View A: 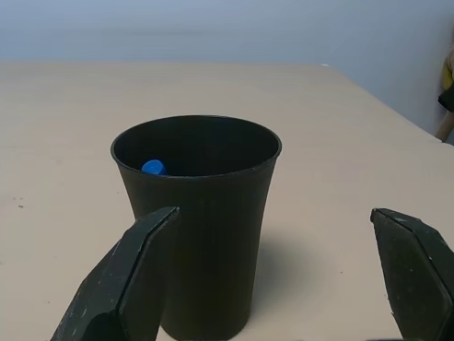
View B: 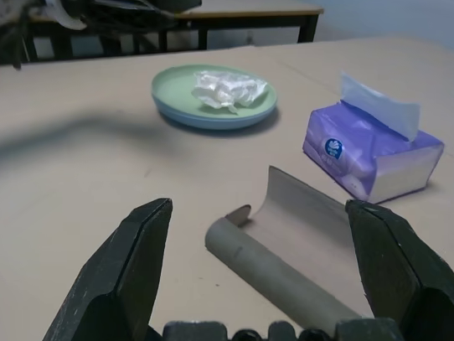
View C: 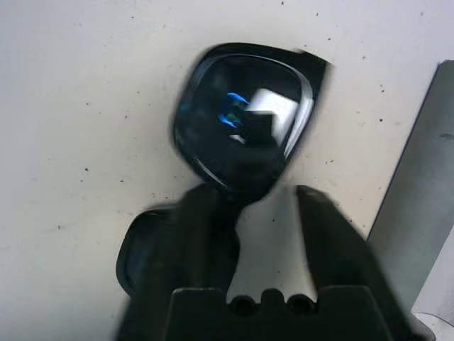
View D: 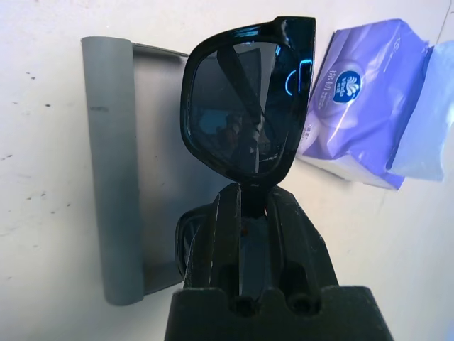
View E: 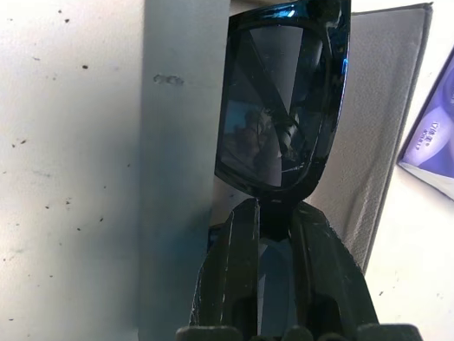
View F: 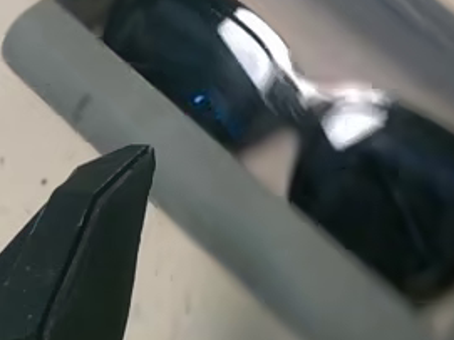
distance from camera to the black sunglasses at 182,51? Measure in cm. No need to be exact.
19cm.
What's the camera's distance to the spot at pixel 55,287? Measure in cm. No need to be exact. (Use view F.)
9cm.
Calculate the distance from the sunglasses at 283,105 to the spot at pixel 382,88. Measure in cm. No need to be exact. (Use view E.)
4cm.
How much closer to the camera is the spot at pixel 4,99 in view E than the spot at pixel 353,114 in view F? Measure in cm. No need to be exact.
8cm.
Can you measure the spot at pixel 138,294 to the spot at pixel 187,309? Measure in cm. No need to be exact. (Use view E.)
3cm.
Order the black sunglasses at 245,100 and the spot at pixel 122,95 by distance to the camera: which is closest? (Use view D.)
The black sunglasses at 245,100.
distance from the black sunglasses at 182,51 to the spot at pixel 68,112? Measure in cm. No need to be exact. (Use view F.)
4cm.
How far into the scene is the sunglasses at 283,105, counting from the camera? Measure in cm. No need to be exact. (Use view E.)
11cm.
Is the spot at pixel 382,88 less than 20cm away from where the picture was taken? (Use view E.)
Yes.
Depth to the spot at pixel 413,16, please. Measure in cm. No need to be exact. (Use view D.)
32cm.
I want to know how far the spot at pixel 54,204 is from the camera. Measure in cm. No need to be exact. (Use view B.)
31cm.
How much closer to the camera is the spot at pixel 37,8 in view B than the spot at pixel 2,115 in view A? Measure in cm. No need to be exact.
26cm.
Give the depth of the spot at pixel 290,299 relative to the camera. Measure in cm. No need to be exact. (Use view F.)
18cm.
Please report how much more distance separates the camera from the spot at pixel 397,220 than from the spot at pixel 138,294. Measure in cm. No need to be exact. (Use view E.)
9cm.
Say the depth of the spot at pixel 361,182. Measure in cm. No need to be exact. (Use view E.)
14cm.
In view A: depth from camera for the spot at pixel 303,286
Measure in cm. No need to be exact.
25cm.
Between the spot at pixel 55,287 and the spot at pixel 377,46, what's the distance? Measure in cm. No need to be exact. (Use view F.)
14cm.
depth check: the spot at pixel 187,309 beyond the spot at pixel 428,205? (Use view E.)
No.
